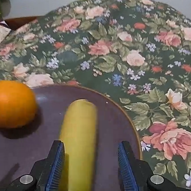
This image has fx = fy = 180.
the orange at [11, 104] depth (from camera) ... 16 centimetres.
distance camera to point [118, 91] ... 26 centimetres.
sensor-to-point [28, 168] distance ... 16 centimetres.
real distance the orange at [11, 104] to point [177, 79] ... 24 centimetres.
distance point [118, 91] to point [28, 168] ... 16 centimetres.
point [177, 79] z distance from camera ... 27 centimetres.
dist point [99, 107] to point [41, 129] ... 7 centimetres.
direct distance point [61, 37]–point [90, 0] ... 20 centimetres.
